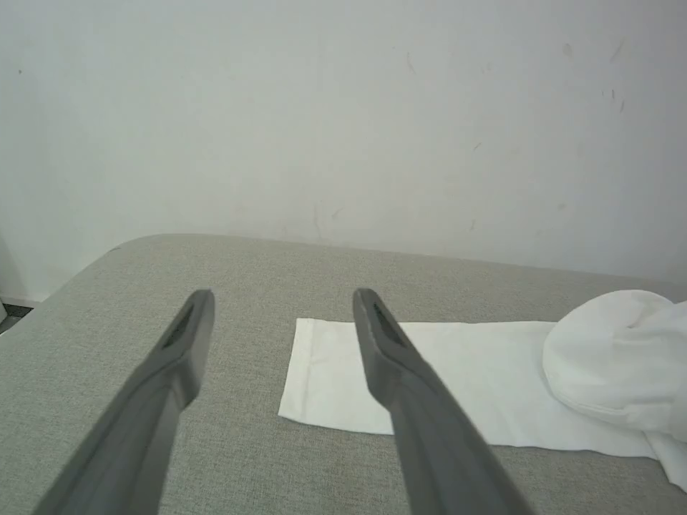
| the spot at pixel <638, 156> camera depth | 55.7 centimetres. |
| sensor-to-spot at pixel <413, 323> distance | 33.3 centimetres. |
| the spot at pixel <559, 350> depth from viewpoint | 27.7 centimetres. |
